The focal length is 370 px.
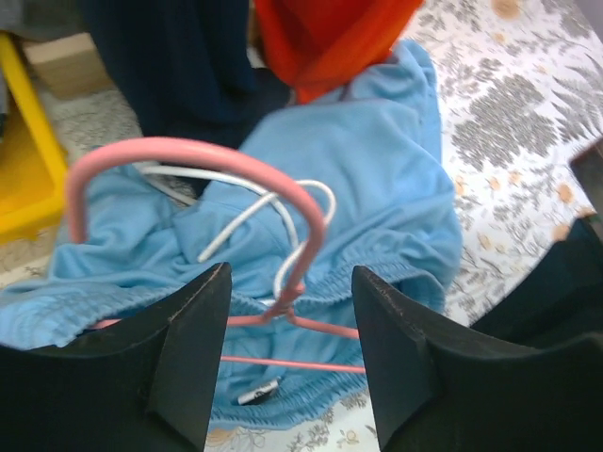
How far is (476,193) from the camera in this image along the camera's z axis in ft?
1.290

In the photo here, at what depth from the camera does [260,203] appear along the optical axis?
0.912 feet

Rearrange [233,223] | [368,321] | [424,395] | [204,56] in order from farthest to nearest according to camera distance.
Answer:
[233,223], [204,56], [368,321], [424,395]

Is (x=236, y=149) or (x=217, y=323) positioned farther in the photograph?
(x=236, y=149)

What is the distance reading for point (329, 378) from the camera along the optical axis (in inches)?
11.23

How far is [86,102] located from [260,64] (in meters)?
0.167

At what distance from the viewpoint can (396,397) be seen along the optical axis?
90mm

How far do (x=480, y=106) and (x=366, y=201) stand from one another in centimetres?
21.3

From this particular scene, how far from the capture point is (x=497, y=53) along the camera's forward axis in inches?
17.46

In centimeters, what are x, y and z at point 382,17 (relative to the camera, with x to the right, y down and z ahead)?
(5.8, -14.0, 24.1)

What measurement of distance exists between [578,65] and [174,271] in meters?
0.549

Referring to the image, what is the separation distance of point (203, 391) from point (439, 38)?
0.464 m

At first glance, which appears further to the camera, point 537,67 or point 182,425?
point 537,67

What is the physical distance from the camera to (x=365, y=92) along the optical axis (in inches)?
13.64

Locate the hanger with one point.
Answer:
[188, 155]

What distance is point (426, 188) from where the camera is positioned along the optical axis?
340 millimetres

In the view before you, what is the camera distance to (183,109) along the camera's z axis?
253mm

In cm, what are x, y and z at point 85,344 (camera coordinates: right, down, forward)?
(-4.1, 2.3, 7.2)
